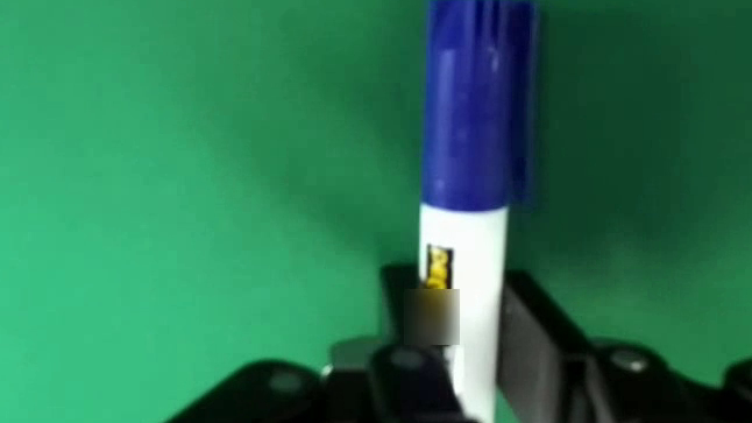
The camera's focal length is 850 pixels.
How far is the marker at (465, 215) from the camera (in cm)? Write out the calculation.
True size ≈ 1.6 cm
Opposite edges: (420, 213), (507, 217)
Size in pixels = √((507 − 420)² + (217 − 213)²) = 87 px
Depth = focal length × true size ÷ size in pixels = 850 × 1.6 ÷ 87 = 15.6 cm
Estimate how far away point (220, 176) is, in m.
0.180
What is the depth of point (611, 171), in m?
0.171
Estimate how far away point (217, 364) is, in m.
0.195
